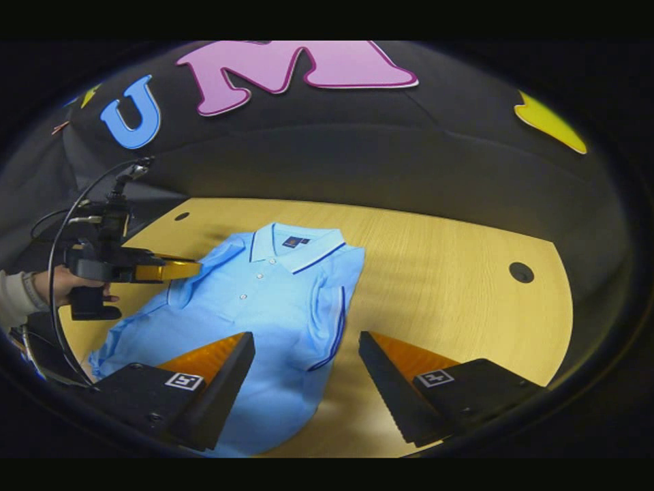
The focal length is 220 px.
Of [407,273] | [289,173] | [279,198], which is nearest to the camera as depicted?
[407,273]

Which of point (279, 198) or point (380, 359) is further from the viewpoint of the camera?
point (279, 198)

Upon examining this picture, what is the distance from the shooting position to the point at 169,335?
243mm

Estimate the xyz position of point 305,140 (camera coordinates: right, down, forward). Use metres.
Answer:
(-0.033, -0.210, 0.341)

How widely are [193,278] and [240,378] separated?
278 mm

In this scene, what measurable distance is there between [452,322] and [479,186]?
0.261 meters

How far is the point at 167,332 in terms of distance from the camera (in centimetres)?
24.6

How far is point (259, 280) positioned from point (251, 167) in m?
0.303

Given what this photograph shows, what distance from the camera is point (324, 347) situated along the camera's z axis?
22.6cm

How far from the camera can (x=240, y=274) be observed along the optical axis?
342 millimetres

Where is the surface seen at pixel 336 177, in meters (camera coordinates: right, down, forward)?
(0.022, -0.154, 0.417)

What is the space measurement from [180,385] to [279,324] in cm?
21.8

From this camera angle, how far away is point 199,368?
0.257 feet

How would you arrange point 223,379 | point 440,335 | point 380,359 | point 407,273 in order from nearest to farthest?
point 223,379
point 380,359
point 440,335
point 407,273

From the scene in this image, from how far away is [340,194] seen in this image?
0.464m

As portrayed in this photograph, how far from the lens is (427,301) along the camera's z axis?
0.886 ft

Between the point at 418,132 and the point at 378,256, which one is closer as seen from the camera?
the point at 418,132

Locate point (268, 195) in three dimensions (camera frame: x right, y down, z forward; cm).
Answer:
(-15.5, -15.3, 54.8)

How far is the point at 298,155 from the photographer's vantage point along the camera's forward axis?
0.382 m

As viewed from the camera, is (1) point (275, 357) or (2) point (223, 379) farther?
(1) point (275, 357)

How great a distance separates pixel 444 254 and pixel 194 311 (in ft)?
1.409

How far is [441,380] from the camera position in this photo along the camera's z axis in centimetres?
6.7

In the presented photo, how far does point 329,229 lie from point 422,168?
8.44 inches
